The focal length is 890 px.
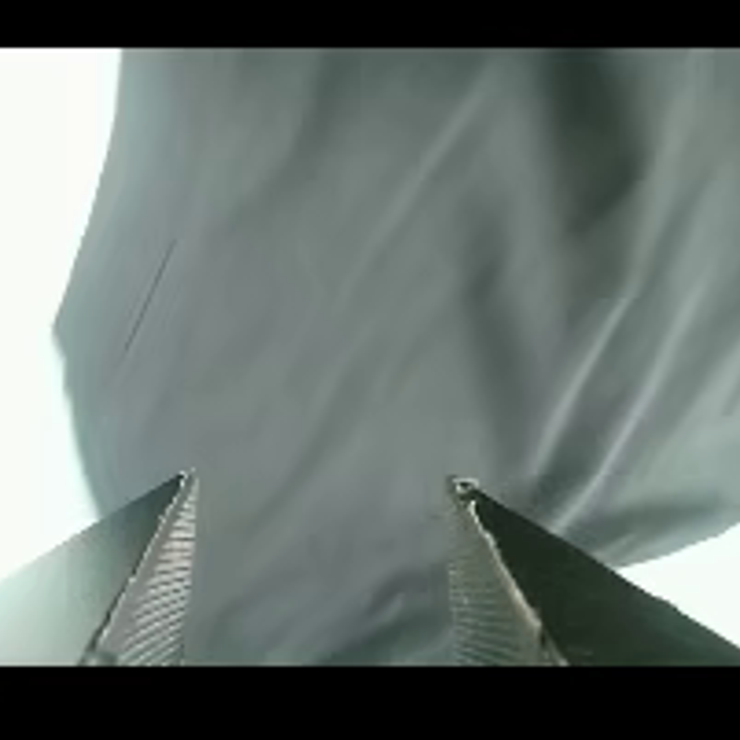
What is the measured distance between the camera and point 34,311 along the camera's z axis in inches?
9.00

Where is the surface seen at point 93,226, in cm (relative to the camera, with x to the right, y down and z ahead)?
(-7.2, -3.7, 22.7)

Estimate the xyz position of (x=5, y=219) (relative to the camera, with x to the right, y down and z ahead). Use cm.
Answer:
(-8.9, -3.7, 21.3)

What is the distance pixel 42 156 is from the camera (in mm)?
211

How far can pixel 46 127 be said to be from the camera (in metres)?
0.209

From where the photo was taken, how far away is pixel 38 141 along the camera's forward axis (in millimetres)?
209

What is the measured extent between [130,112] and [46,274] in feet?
0.154

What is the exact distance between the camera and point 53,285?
22.8 cm

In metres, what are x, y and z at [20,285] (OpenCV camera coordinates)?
(-0.090, -0.022, 0.223)

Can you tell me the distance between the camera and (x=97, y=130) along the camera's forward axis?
0.708ft

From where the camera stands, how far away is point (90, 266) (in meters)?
0.231

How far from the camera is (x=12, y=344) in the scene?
0.229m

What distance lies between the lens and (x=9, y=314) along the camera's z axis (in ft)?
0.738
